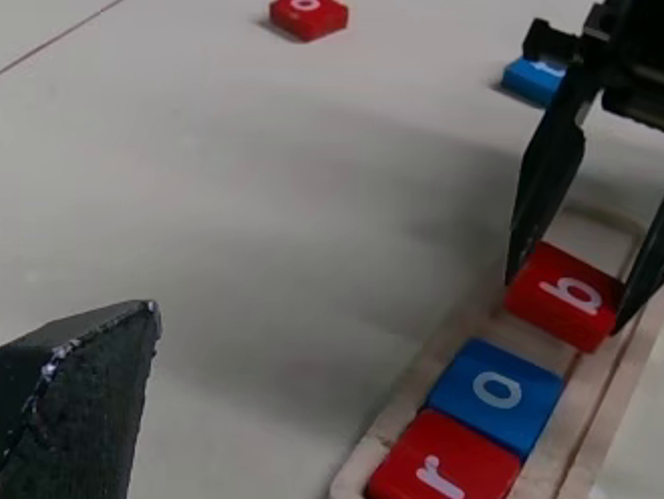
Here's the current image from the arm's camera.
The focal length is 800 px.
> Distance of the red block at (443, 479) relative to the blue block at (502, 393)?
Approx. 3.6 centimetres
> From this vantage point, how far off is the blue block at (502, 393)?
Approx. 22.5 centimetres
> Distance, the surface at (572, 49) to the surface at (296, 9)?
Approx. 18.4 centimetres
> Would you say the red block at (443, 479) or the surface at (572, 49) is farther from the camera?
The surface at (572, 49)
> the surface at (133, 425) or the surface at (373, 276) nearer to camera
The surface at (133, 425)
